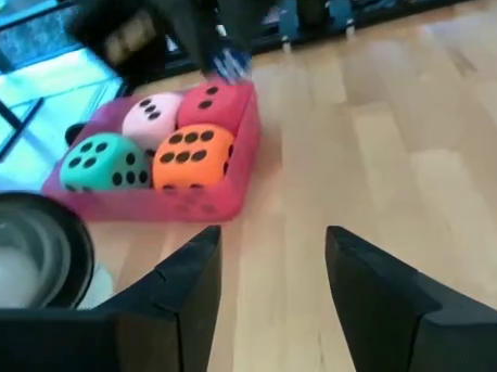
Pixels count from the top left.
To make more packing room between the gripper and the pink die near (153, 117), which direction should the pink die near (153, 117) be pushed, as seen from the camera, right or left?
Left.
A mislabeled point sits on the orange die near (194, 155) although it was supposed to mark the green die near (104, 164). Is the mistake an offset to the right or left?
Right.
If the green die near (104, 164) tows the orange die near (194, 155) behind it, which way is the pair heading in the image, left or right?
Left.
